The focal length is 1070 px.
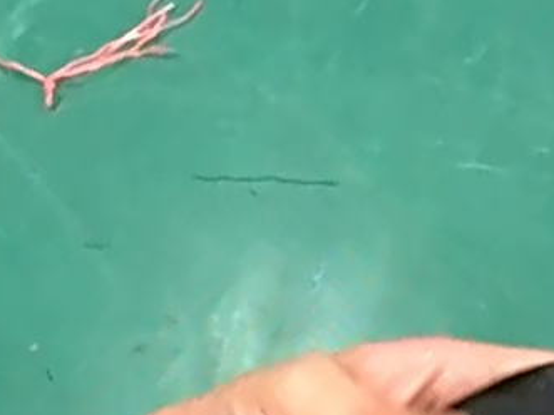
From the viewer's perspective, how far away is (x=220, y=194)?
42.32 inches

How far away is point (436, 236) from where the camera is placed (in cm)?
103.0

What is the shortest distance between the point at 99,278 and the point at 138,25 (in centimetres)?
30.1

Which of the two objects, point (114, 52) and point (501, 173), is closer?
point (501, 173)

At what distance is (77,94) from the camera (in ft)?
3.786

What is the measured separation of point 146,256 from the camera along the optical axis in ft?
3.474

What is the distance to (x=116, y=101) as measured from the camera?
1.143 m

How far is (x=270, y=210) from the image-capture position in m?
1.060

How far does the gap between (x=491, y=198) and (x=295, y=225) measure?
194 mm

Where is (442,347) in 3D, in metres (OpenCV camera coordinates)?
(0.052, 0.044, 0.333)

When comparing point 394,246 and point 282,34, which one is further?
point 282,34

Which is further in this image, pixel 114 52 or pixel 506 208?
pixel 114 52

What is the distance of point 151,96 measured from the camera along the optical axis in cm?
114.4

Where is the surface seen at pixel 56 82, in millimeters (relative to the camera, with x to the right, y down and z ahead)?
(-234, -133, 1158)

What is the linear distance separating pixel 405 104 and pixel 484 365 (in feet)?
2.578

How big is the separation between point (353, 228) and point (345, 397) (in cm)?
75.1

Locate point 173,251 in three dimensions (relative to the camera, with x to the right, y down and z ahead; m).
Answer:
(-0.101, 0.043, 1.056)

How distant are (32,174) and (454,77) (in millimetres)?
446

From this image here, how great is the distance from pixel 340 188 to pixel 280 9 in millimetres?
240

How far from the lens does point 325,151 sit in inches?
42.71

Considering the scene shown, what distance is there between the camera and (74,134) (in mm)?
1132
